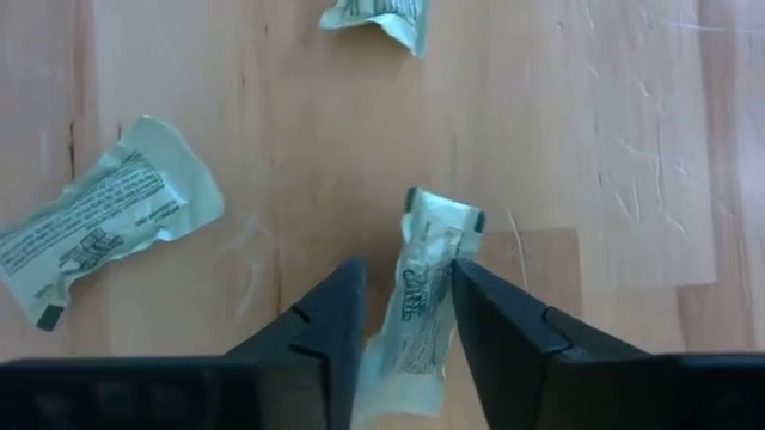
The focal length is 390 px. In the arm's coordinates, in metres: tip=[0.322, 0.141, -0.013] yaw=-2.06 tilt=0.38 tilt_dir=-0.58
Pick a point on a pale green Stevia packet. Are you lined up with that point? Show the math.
Pale green Stevia packet: at (147, 196)
Where the gripper would land: (417, 279)
Offset right in the picture ≈ -0.070 m
Offset up in the picture ≈ 0.023 m
Picture right, in the arm's axes = (cos(yaw), sin(yaw)) = (cos(-2.06), sin(-2.06)) = (-0.470, -0.883)
Picture up, in the arm's axes = (-sin(yaw), cos(yaw)) = (0.883, -0.470)
Move = offset right × picture right + offset up × picture up = -0.070 × (-0.470, -0.883) + 0.023 × (0.883, -0.470) = (0.053, 0.051) m
New position = tip + move = (0.322, 0.141) + (0.053, 0.051) = (0.375, 0.192) m
Length of the move = √(0.053² + 0.051²) = 0.074 m
Lined up (within 0.02 m)? 0.074 ≥ 0.02, so no
